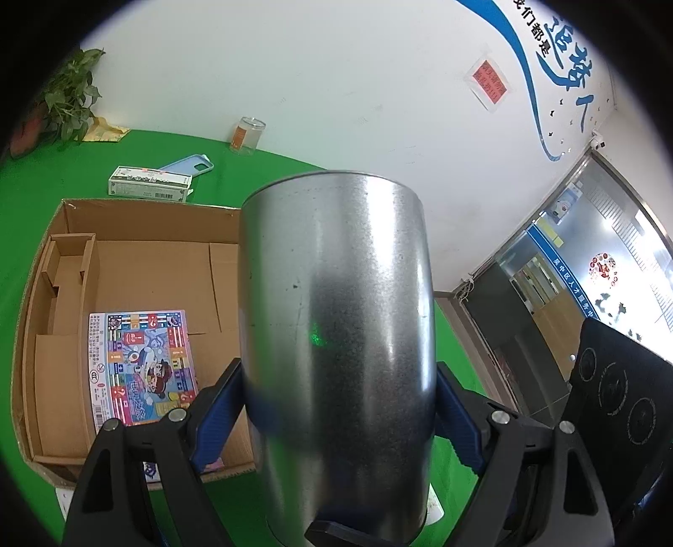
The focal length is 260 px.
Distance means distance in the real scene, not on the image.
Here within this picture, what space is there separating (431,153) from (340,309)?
1.255 m

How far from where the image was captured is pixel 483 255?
80.75 inches

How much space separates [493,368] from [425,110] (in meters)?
2.208

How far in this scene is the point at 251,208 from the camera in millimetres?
93

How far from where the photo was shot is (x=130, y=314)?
22.8cm

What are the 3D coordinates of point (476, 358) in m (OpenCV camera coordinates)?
(1.264, 0.625, 2.064)

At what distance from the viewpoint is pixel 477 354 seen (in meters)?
2.108

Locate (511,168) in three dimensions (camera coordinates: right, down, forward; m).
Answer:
(1.094, -0.764, 1.237)

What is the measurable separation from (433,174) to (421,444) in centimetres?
134.1

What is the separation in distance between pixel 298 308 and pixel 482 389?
25.57 inches

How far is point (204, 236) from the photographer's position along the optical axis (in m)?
0.382

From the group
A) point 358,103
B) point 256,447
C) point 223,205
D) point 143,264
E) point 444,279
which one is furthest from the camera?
point 444,279

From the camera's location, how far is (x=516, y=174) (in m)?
1.299

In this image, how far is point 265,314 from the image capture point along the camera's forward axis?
83 mm

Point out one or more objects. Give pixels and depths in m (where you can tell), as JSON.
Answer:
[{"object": "open cardboard box", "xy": [125, 269], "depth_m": 0.280}, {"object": "small carton", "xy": [149, 187], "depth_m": 0.371}, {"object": "tall shiny metal cup", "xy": [336, 336], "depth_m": 0.077}, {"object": "blue phone case", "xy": [189, 164], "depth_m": 0.517}, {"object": "glass jar", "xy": [248, 134]}, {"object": "colourful booklet", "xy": [142, 358], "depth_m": 0.212}]

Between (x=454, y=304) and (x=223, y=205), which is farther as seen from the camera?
(x=454, y=304)

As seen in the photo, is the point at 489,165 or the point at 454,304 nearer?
the point at 489,165

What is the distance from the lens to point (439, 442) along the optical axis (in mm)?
389
